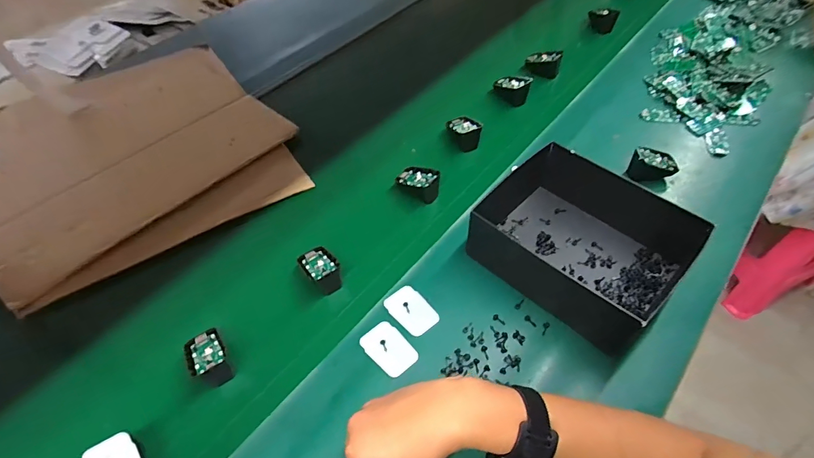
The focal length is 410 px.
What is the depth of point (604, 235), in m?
0.486
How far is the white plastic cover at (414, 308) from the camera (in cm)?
51.9
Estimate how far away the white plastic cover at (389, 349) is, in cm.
49.0
